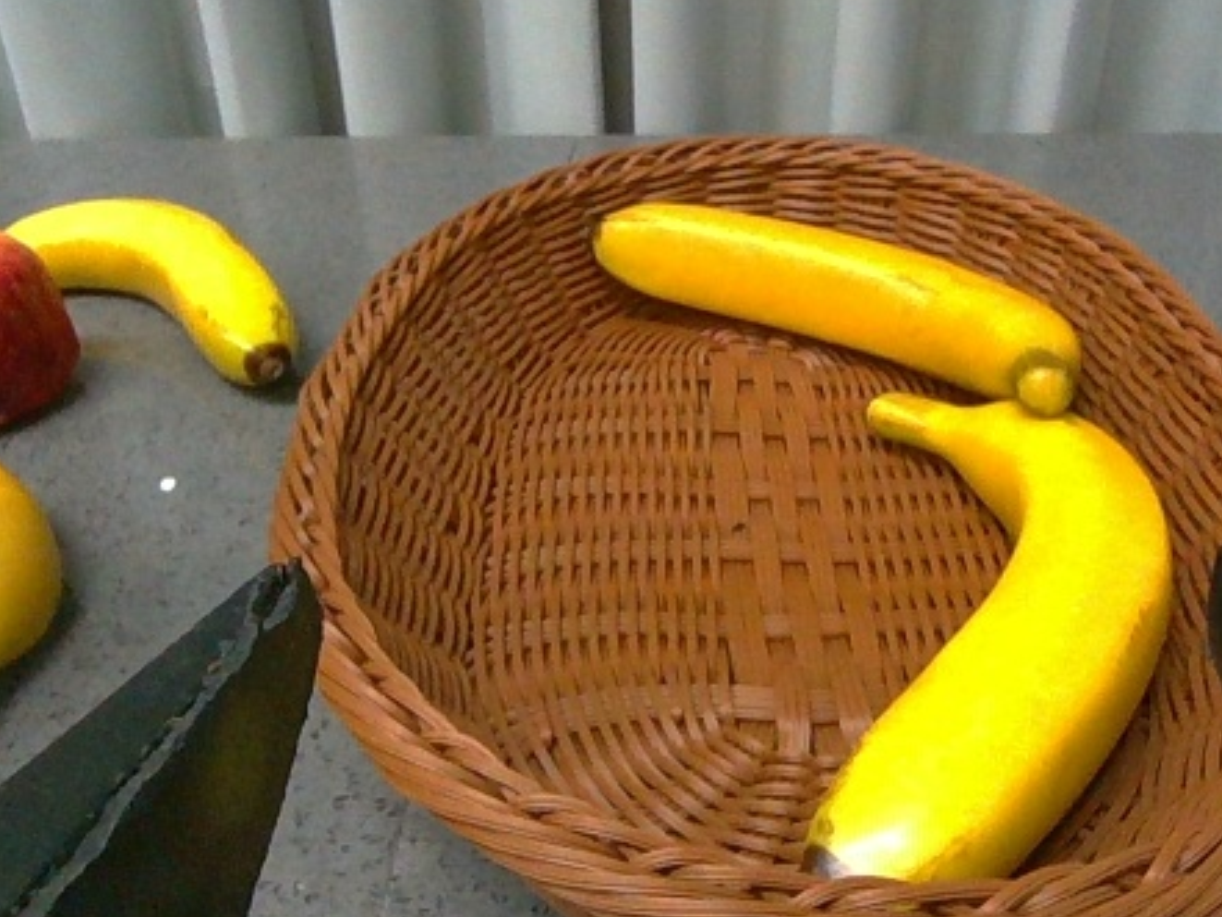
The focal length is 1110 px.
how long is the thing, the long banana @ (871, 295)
around 175 mm
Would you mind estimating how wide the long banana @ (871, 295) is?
I'd put it at 39 mm.
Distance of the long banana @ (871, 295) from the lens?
382 mm from the camera.
